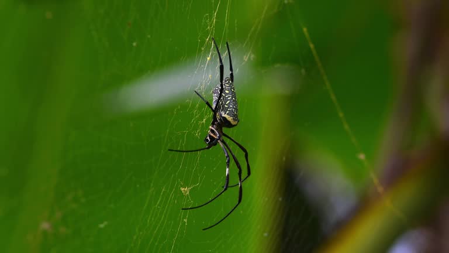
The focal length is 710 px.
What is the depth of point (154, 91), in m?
0.366
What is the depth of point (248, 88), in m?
0.459
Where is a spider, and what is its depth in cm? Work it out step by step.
Pixel: (216, 129)
Edge pixels: (223, 219), (226, 41)
Span in the image = √((226 − 223)² + (219 − 41)²) = 178 px
Physical span ≈ 11.0 cm
Distance = focal length × physical span / span in the image = 710 × 11.0 / 178 = 43.9 cm
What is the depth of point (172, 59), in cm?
36.8
